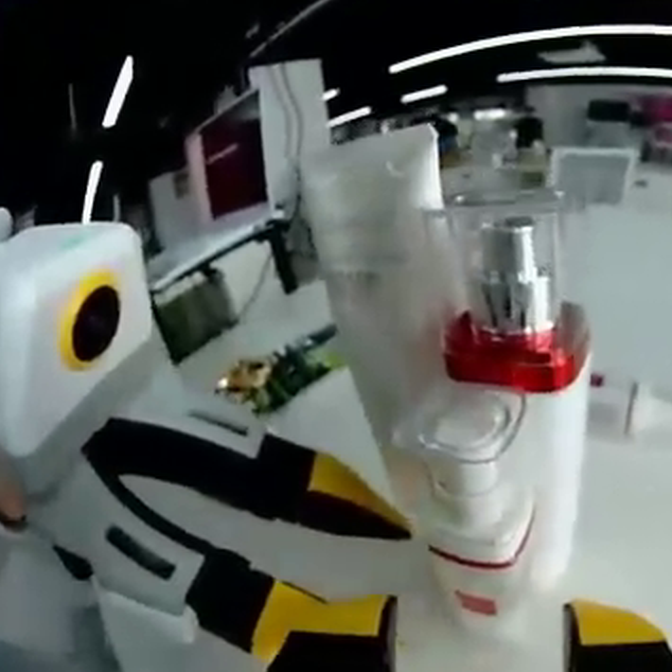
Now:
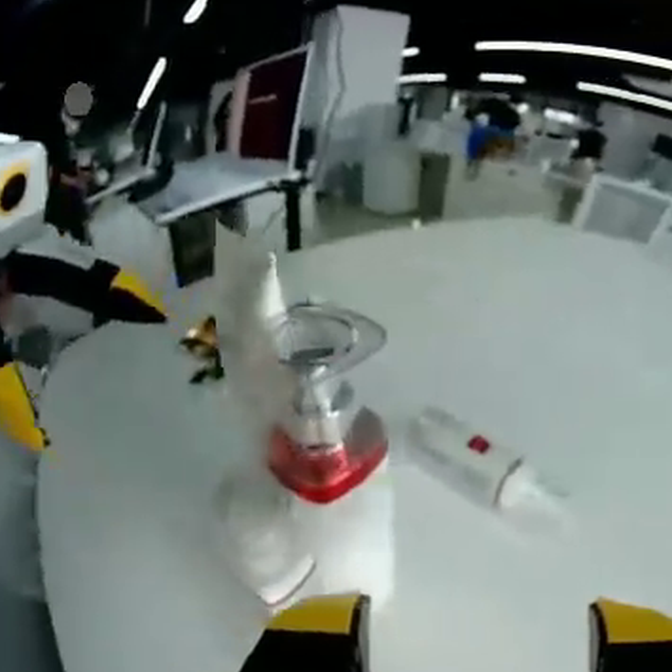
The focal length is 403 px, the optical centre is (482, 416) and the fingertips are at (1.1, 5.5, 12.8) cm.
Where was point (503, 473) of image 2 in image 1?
[628, 399]
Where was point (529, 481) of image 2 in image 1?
[650, 401]
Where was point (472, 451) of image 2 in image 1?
[594, 388]
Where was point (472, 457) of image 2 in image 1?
[597, 393]
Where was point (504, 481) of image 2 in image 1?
[631, 407]
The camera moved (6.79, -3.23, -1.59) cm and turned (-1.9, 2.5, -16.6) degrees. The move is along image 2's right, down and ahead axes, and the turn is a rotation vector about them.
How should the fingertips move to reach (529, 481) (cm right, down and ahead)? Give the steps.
Match in image 1: (650, 401)
Lens distortion: too large to triangulate
Estimated depth ≈ 26.5 cm
Right of the camera = (x - centre x) · depth / focal length = (529 - 482) · 26.5 / 403 = 3.1 cm
Down from the camera = (y - centre y) · depth / focal length = (481 - 416) · 26.5 / 403 = 4.3 cm
From the fingertips = (right, down, depth) - fingertips = (3.1, 4.3, 26.5) - (1.1, 5.5, 12.8) = (2.0, -1.2, 13.7) cm
Would the fingertips close on that exact spot? no
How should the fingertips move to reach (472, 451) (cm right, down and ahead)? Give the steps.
Match in image 1: (594, 388)
Lens distortion: small
Corrected for the turn = (594, 388) rotated by (1.9, -2.5, 16.6) degrees = (581, 405)
Disparity in x = 581 - 472 = 109 px
Pixels from centre = 581 - 482 = 99 px
Depth = (focal length · move right - pixels from centre · move ahead) / disparity = (403 · 6.79 - 99 · (-1.59)) / 109 = (2736.37 - (-157.41)) / 109 = 2893.78 / 109 = 26.5 cm
Right of the camera = (x - centre x) · depth / focal length = (472 - 482) · 26.5 / 403 = -0.7 cm
Down from the camera = (y - centre y) · depth / focal length = (451 - 416) · 26.5 / 403 = 2.3 cm
From the fingertips = (right, down, depth) - fingertips = (-0.7, 2.3, 26.5) - (1.1, 5.5, 12.8) = (-1.8, -3.2, 13.7) cm
Would the fingertips close on that exact spot? no
